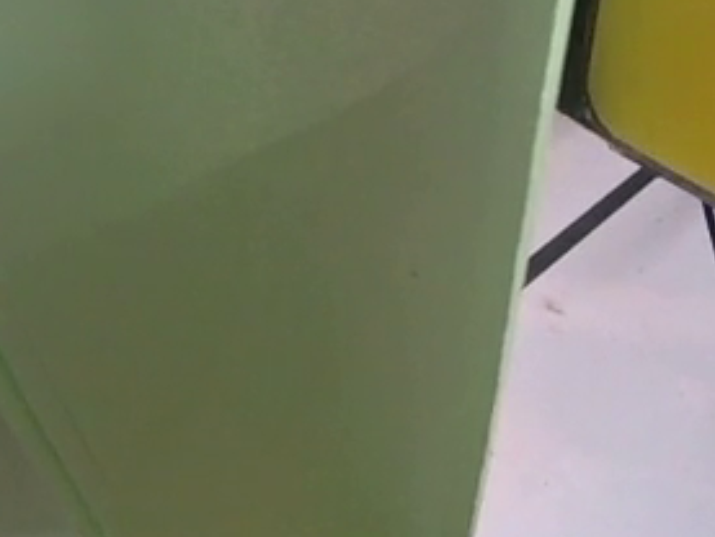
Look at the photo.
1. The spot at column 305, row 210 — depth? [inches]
Approximately 3.8 in.
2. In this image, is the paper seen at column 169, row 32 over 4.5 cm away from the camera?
Yes.
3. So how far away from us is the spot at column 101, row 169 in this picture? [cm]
Approximately 10.0 cm.
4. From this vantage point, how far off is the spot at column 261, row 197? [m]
Approximately 0.097 m.
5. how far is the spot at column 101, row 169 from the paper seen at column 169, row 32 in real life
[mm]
Approximately 15 mm.
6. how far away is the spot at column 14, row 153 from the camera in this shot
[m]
Approximately 0.101 m.
